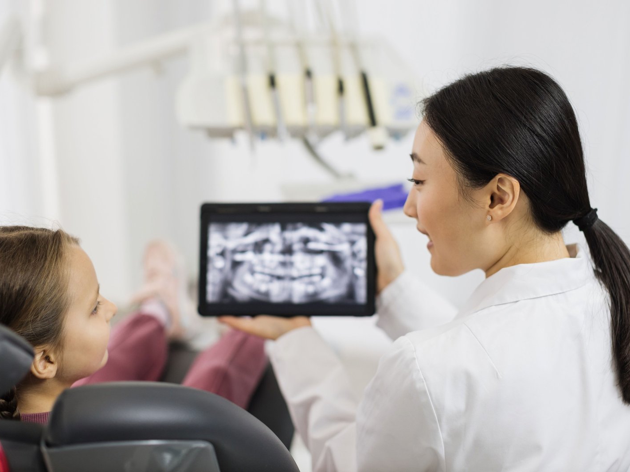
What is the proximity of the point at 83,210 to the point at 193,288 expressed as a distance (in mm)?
724

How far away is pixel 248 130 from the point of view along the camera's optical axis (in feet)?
4.04

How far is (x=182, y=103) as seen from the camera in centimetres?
121

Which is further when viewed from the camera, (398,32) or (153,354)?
(398,32)

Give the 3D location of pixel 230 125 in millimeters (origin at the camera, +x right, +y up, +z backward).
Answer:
(-185, 242, -1224)

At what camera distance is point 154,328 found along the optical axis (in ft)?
5.67

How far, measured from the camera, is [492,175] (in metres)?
0.76

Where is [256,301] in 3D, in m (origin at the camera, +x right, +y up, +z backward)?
(-0.12, -0.13, -1.12)

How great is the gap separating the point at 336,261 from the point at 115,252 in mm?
1840

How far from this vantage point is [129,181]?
103 inches

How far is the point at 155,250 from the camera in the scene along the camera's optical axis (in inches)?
82.7

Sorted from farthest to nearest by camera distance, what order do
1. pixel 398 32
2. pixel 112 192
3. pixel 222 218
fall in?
1. pixel 112 192
2. pixel 398 32
3. pixel 222 218

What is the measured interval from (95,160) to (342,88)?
170 centimetres

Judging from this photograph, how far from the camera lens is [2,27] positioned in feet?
3.93

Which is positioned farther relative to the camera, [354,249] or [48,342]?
[354,249]

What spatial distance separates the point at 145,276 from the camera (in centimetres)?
211

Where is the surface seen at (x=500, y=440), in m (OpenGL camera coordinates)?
(0.24, -0.26, -0.71)

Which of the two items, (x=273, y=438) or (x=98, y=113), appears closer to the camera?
(x=273, y=438)

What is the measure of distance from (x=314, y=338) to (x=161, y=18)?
1.97m

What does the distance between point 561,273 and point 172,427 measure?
55cm

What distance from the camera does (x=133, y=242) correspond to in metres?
2.69

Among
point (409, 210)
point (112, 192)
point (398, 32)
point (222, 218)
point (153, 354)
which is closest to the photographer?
point (409, 210)

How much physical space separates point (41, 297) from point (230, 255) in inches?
17.0
